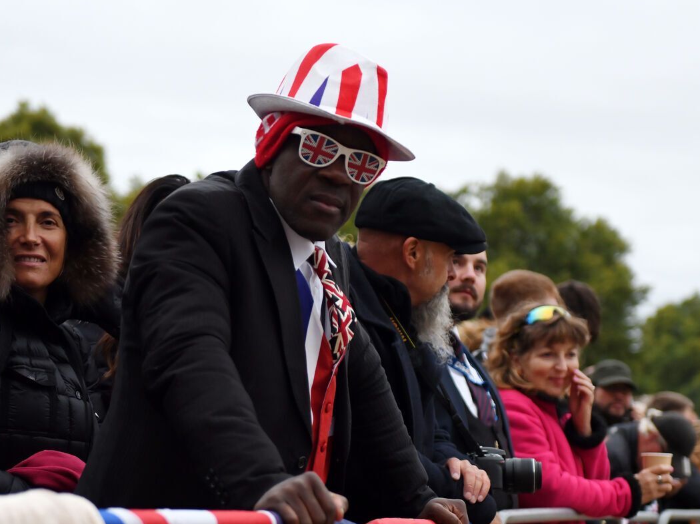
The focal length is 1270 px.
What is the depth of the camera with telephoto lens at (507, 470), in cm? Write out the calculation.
Edge pixels: (473, 463), (542, 483)
Actual size ≈ 23.6 cm
Size in pixels = sqrt((542 - 473)^2 + (483 - 463)^2) = 72 px
Depth = focal length * actual size / size in pixels = 1270 * 23.6 / 72 = 416.3 cm
